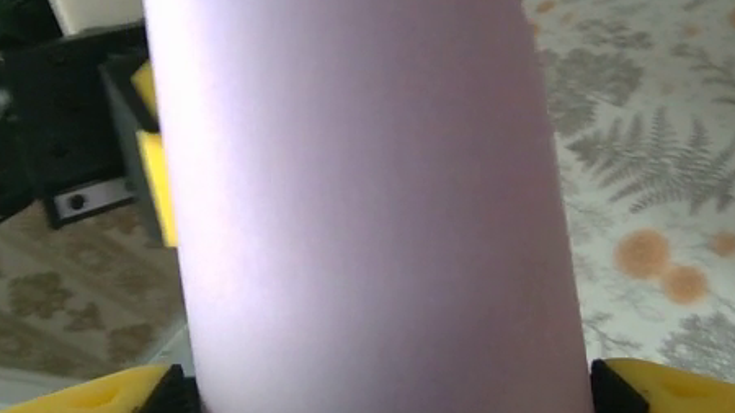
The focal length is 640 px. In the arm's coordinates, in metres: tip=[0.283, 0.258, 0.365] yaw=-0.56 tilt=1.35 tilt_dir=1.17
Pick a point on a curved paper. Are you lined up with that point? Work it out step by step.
Curved paper: pixel (361, 198)
Where the gripper would land, going straight down: (390, 390)
Error right in the picture: about 0.018 m, after correcting for the viewing angle (in raw pixels, the point is left of the landing spot)
Error up in the picture: about 0.004 m
Picture right, in the arm's axes = (cos(yaw), sin(yaw)) = (cos(-0.56), sin(-0.56)) = (0.847, -0.531)
Picture up, in the arm's axes = (-sin(yaw), cos(yaw)) = (0.531, 0.847)
Move = error right * picture right + error up * picture up = 0.018 * (0.847, -0.531) + 0.004 * (0.531, 0.847) = (0.017, -0.006) m
Target = tip + move = (0.283, 0.258) + (0.017, -0.006) = (0.300, 0.252) m
Distance to move = sqrt(0.017^2 + (-0.006)^2) = 0.018 m
Lined up (within 0.02 m)? 0.018 < 0.02, so yes
